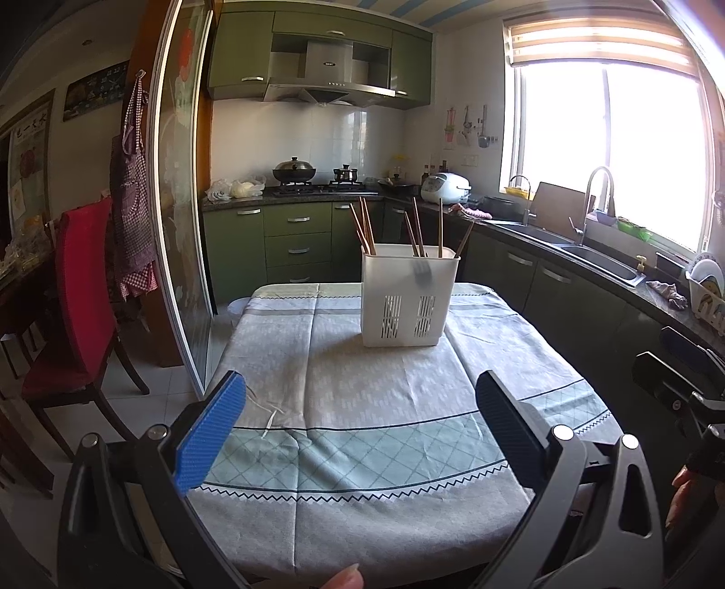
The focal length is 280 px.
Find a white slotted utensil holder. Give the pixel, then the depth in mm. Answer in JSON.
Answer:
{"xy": [408, 297], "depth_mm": 410}

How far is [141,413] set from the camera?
96.2 centimetres

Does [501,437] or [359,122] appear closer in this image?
[501,437]

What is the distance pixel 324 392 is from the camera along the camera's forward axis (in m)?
0.354

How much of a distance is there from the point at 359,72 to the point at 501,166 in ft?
4.906

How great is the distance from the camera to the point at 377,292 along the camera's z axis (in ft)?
1.323

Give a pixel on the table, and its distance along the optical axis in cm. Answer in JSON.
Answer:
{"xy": [362, 399], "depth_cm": 34.8}

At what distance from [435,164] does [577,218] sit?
1.290 metres

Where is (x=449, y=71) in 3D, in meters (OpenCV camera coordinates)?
(0.727, -1.830, 1.631)

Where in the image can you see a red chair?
(76, 308)

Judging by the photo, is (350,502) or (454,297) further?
(454,297)

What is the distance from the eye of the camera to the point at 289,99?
70.50 inches

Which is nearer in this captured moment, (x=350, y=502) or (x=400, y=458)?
(x=350, y=502)

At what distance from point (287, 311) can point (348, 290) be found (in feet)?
0.532

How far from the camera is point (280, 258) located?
6.051 feet

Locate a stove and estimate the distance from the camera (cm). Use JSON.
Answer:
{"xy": [316, 189], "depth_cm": 190.9}

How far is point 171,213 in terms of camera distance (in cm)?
89.6

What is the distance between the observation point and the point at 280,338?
1.507 ft

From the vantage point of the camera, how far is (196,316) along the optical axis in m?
1.251

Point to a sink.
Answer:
(597, 263)

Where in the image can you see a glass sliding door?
[186,226]

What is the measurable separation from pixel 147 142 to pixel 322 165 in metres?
1.741

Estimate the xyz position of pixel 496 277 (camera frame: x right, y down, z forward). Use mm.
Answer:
(599, -85, 1127)
